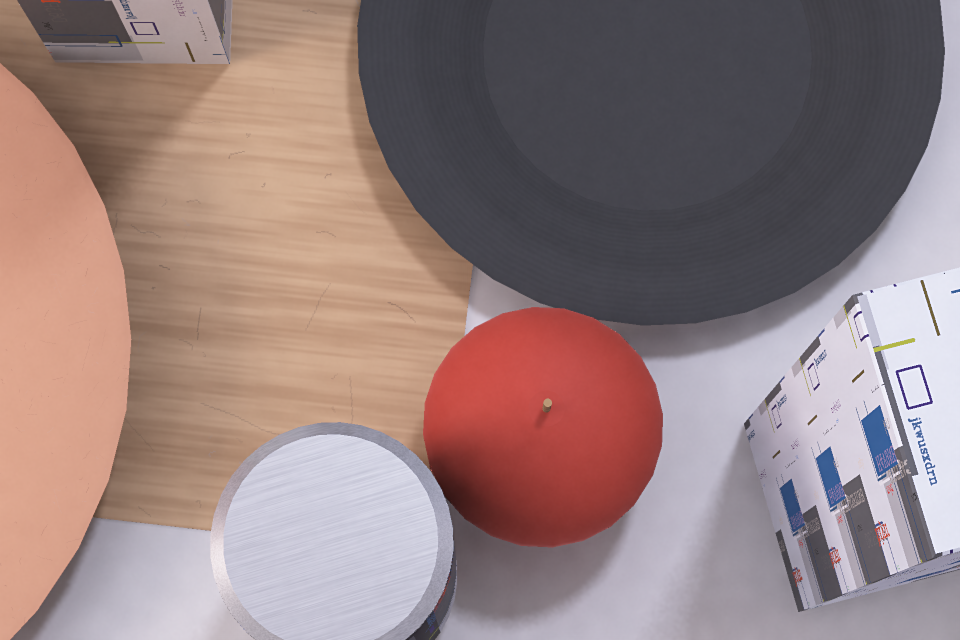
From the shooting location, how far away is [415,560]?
0.534 meters

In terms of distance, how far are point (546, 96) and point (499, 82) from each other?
0.056ft

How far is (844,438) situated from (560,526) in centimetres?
11.6

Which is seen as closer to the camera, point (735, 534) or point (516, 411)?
point (516, 411)

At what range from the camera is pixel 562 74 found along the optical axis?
686 millimetres

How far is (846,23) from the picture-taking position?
68.5 centimetres

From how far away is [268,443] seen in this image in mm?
544

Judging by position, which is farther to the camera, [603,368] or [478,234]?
[478,234]

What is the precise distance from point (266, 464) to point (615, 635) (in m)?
0.165

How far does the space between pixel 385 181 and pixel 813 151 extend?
0.147m

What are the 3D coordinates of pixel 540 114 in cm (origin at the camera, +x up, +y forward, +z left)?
(7.1, 68.3, -2.1)

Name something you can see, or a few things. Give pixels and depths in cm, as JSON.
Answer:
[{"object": "can", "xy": [334, 539], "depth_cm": 53.5}]

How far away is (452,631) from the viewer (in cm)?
65.1

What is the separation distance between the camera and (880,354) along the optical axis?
470 mm

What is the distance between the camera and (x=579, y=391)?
0.597 m

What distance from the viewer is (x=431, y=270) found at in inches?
26.61

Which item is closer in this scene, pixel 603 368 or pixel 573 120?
pixel 603 368

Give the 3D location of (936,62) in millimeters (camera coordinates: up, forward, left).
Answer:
(87, 673, -155)
